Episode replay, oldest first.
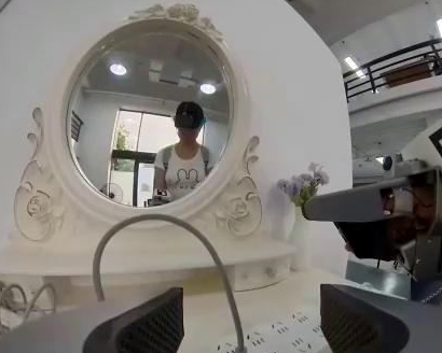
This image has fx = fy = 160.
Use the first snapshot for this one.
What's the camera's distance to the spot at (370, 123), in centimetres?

225.8 centimeters.

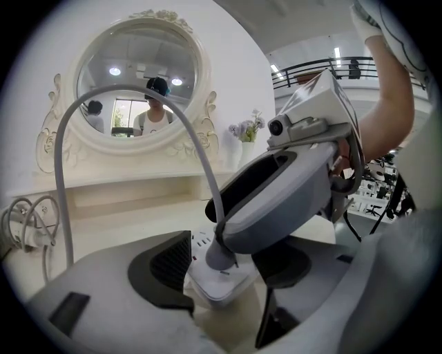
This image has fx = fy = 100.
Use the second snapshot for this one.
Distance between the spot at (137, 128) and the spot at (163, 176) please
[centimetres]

21.2 centimeters.

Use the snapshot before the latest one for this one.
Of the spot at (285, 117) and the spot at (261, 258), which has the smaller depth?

The spot at (261, 258).

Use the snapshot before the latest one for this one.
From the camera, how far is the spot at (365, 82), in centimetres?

238.7 centimeters.

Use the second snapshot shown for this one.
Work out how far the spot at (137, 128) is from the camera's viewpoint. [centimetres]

26.3 centimeters.

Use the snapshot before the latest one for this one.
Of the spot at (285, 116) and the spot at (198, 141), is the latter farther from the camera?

No.

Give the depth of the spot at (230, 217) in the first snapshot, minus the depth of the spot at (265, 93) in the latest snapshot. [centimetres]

-24.8 centimeters.

